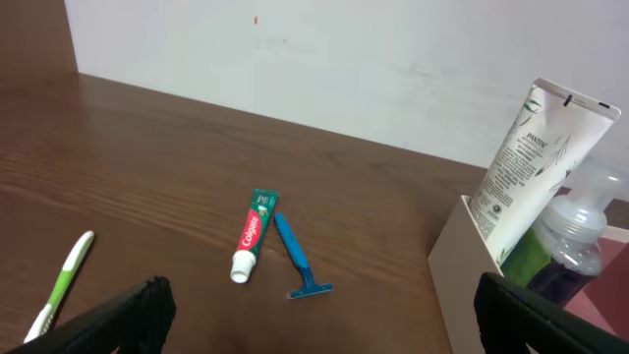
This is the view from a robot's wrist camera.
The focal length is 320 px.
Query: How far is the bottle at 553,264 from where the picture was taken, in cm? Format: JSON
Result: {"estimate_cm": 25.5}
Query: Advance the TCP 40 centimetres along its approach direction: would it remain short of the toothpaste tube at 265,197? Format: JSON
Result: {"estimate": false}
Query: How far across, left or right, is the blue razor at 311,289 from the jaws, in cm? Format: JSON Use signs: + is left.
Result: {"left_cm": 0.5}
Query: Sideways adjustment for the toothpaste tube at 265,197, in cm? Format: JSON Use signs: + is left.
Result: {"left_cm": 6.3}
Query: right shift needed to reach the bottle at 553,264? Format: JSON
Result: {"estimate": true}
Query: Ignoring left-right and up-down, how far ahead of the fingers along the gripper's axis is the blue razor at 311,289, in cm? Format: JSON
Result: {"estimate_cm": 14.6}
